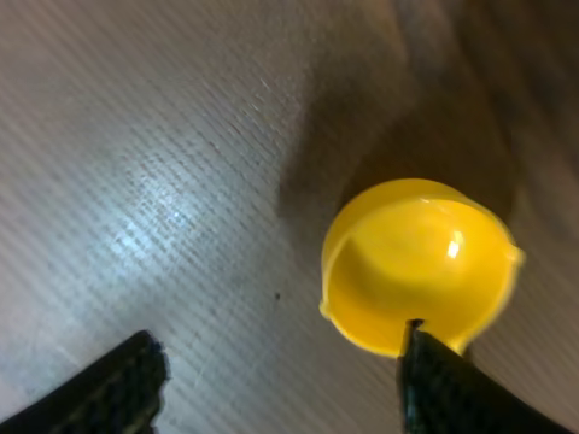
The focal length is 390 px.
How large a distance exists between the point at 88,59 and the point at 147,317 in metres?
0.109

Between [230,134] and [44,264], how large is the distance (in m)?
0.100

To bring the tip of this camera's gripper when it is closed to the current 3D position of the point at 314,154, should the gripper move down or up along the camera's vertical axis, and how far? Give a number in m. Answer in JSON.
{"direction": "up", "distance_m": 0.058}

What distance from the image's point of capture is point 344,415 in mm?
186

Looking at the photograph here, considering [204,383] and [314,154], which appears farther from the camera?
[204,383]

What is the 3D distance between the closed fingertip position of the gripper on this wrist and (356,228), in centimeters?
5.6

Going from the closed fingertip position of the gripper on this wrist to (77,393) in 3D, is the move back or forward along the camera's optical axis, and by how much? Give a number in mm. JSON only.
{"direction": "back", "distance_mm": 31}

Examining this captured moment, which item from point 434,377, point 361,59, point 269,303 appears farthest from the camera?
point 269,303

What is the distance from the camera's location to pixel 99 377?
7.0cm

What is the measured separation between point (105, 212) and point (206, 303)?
0.057m

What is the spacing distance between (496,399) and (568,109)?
13.0 cm

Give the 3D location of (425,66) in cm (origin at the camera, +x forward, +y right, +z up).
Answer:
(14.6, 5.0, 5.6)

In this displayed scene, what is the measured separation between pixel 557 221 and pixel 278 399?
145 mm

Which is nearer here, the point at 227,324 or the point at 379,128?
the point at 379,128

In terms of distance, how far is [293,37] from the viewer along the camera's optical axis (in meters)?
0.144

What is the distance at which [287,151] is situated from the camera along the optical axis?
154 mm

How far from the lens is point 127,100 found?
150mm

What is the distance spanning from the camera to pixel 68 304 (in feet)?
0.566

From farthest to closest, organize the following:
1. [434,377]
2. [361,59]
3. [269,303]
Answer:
[269,303] > [361,59] > [434,377]

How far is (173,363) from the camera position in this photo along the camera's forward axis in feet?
0.589

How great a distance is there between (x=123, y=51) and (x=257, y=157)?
6.4 centimetres

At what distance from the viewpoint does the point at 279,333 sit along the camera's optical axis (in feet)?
0.574

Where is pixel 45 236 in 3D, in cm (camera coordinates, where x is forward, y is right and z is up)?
(16.4, -10.4, -0.8)

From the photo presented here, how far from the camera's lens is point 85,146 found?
0.507 feet

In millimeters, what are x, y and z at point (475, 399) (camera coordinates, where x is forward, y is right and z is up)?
(67, 32, -31)

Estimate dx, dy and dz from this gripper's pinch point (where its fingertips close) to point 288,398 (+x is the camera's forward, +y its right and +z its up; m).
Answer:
(0.089, 0.002, -0.052)
